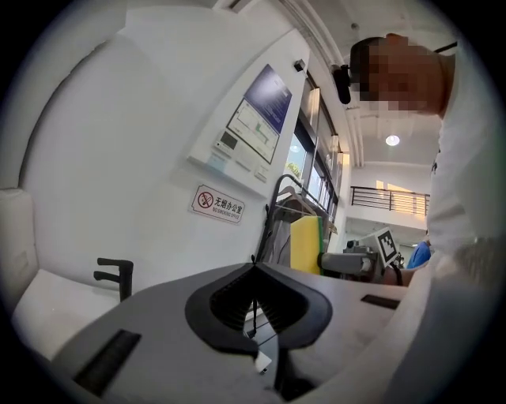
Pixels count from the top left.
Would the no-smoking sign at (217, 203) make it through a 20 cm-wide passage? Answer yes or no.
yes
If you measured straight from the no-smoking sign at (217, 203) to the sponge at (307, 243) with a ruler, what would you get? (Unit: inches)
approx. 16.2 in
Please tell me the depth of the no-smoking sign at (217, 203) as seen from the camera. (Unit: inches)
approx. 19.8 in
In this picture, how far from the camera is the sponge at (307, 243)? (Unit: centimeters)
approx. 17.6 cm
